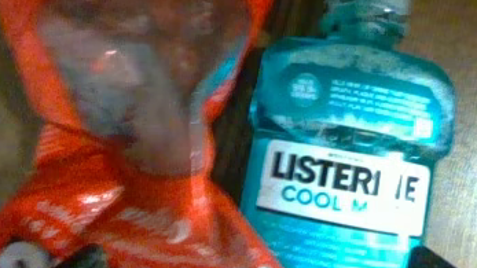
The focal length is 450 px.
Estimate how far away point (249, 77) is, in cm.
19.3
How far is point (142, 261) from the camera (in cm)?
12.7
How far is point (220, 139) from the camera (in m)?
0.190
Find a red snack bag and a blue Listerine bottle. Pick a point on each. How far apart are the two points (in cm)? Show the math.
Red snack bag: pixel (129, 33), depth ≈ 15.1 cm
Blue Listerine bottle: pixel (353, 105), depth ≈ 15.2 cm
Gap in the image plane ≈ 8.0 cm
Depth gap = 15.2 − 15.1 = 0.1 cm
Total distance = √(gap in the image plane² + depth gap²) = √(8.0² + 0.1²) = 8.0 cm
